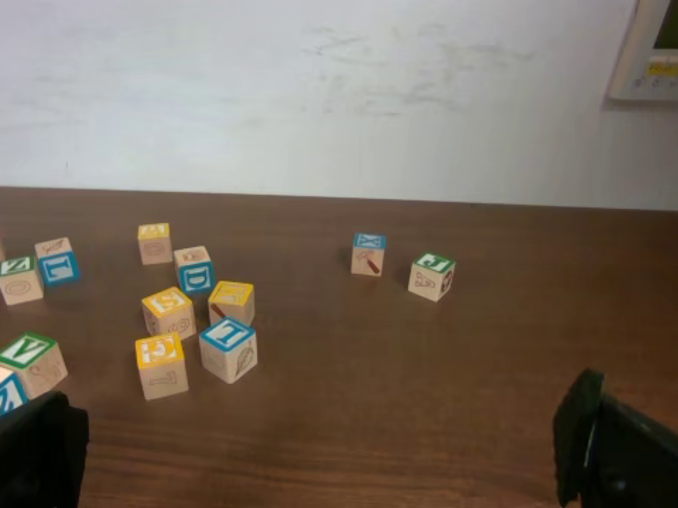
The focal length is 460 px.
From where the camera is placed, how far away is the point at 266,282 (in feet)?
1.438

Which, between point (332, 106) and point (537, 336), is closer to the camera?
point (537, 336)

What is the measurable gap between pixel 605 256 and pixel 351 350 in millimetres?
336

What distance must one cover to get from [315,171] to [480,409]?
15.08 inches

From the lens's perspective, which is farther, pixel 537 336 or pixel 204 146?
pixel 204 146

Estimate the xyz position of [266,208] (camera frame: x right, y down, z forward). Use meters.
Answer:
(-0.095, -0.059, 0.589)

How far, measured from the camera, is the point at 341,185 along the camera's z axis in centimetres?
62.1

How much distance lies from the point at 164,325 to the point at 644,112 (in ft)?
1.981

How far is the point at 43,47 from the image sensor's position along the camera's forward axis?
1.699 ft

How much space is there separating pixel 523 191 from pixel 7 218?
0.660 m

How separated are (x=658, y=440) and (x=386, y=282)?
1.241 feet

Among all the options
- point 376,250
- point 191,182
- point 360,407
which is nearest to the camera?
point 360,407

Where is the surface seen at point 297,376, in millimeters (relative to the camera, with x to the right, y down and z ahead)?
(-31, 89, 335)

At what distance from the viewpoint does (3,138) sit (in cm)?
57.1

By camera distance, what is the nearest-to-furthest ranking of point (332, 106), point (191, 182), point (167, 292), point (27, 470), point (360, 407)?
point (27, 470)
point (360, 407)
point (167, 292)
point (332, 106)
point (191, 182)

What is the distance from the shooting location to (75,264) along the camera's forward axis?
417 millimetres

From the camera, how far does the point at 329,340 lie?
372 mm

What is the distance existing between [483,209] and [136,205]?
1.494ft

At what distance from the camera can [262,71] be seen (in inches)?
21.39

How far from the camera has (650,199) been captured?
645mm

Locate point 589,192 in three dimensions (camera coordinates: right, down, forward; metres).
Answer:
(0.330, -0.081, 0.637)

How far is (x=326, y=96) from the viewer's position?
56.2cm

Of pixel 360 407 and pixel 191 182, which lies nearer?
pixel 360 407
